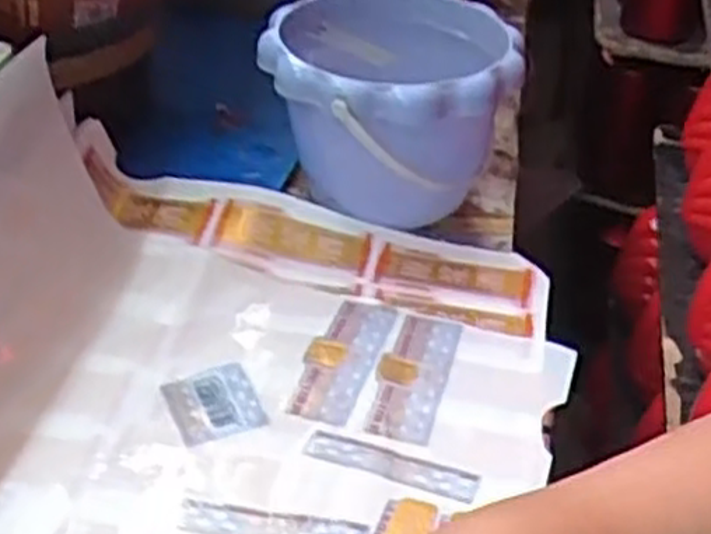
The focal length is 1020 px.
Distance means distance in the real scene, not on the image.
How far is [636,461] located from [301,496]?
18.1cm

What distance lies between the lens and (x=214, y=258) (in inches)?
24.02

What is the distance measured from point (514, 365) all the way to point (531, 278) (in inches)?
3.37

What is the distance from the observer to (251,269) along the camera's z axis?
609 millimetres

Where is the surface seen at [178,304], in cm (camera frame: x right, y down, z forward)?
(-9.9, 2.1, 57.6)

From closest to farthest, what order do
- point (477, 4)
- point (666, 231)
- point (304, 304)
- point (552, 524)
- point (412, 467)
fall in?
point (552, 524), point (412, 467), point (304, 304), point (477, 4), point (666, 231)

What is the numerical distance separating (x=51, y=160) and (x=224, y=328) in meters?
0.133

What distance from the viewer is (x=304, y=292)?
0.606m

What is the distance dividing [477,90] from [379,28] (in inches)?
5.05

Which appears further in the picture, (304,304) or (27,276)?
(304,304)

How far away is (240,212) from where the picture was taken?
0.634 meters

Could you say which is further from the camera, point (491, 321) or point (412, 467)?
point (491, 321)

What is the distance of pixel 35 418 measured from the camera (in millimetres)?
502

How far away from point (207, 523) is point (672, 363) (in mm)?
517

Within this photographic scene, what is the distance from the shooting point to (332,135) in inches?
24.12

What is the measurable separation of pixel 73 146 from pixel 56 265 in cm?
7.2

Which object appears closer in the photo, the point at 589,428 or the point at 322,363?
the point at 322,363

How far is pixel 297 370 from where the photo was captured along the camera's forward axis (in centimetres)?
53.9

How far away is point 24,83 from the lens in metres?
0.537

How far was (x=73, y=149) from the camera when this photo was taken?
0.582 meters

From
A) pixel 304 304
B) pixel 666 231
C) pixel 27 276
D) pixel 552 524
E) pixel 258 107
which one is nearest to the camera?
pixel 552 524

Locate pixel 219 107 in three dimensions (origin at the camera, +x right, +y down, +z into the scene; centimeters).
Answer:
(-10.1, -11.9, 75.9)

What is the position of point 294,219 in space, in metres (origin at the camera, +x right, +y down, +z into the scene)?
(-0.038, -0.030, 0.633)
